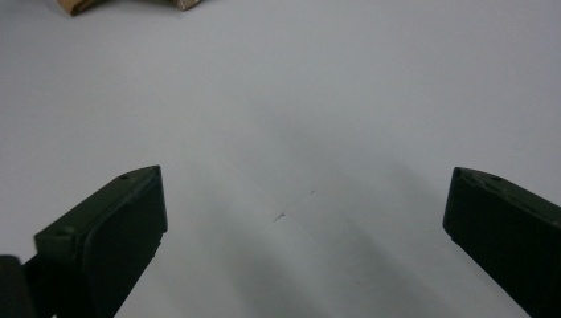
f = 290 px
**The point at x=422, y=86 or the point at x=56, y=296, farther from camera?**
The point at x=422, y=86

**In terms of distance to the camera, which is greater: the point at x=94, y=170 or the point at x=36, y=90?**
The point at x=36, y=90

**camera distance: the point at x=80, y=23 less than the point at x=330, y=215? Return a boolean.**
False

